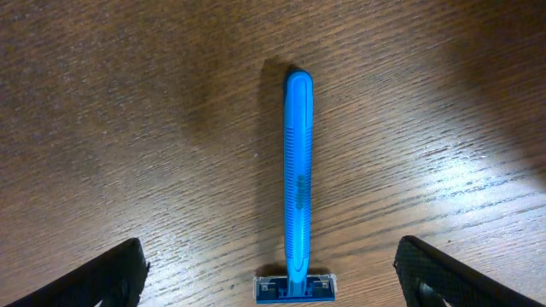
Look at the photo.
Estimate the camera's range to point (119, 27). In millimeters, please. about 97 mm
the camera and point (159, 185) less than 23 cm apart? yep
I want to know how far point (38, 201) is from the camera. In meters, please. about 0.126 m
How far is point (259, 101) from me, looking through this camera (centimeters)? about 10.9 cm
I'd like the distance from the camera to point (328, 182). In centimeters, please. about 12.4 cm
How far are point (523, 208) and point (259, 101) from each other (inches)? about 5.4 in
